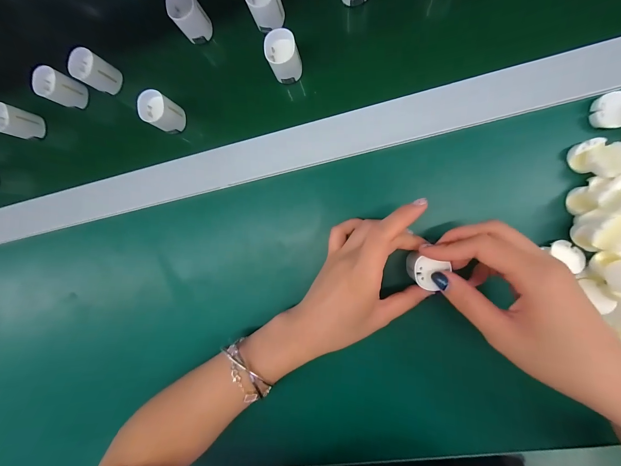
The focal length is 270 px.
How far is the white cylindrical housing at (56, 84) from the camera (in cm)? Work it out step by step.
Opposite edges: (32, 74), (88, 102)
Actual size ≈ 6.9 cm
Size in pixels = sqrt((88 - 32)^2 + (102 - 74)^2) = 63 px
Depth = focal length * actual size / size in pixels = 270 * 6.9 / 63 = 29.6 cm
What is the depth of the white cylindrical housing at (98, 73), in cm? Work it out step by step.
Opposite edges: (68, 56), (122, 84)
Actual size ≈ 6.4 cm
Size in pixels = sqrt((122 - 68)^2 + (84 - 56)^2) = 61 px
Depth = focal length * actual size / size in pixels = 270 * 6.4 / 61 = 28.3 cm
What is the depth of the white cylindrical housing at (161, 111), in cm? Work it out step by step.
Opposite edges: (137, 99), (186, 124)
Actual size ≈ 5.6 cm
Size in pixels = sqrt((186 - 137)^2 + (124 - 99)^2) = 55 px
Depth = focal length * actual size / size in pixels = 270 * 5.6 / 55 = 27.5 cm
